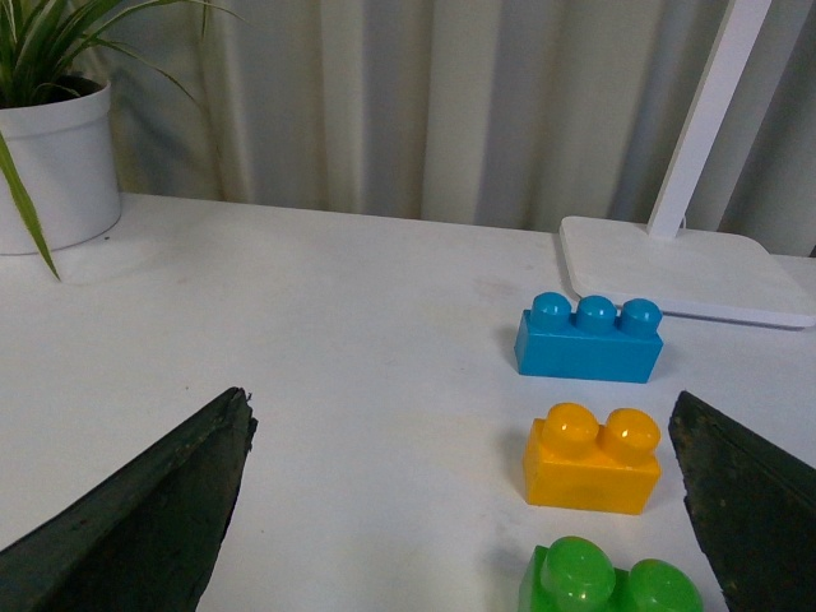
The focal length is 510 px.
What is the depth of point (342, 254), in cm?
52.6
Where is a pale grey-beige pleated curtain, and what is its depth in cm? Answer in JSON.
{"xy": [422, 102], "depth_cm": 61.1}
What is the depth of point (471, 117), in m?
0.580
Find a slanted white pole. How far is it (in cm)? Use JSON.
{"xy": [708, 115], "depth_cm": 47.9}
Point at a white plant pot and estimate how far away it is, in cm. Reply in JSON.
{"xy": [56, 165], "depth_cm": 45.1}
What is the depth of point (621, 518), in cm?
28.1
